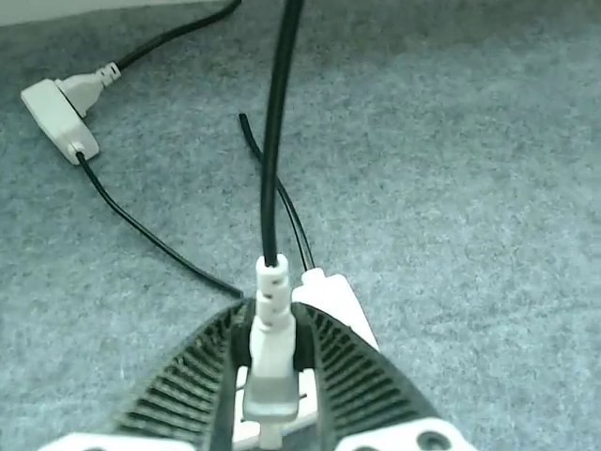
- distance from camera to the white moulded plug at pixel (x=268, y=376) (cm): 11
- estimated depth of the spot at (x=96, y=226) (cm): 24
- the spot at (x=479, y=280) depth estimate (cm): 22
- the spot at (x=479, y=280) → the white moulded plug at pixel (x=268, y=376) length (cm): 15
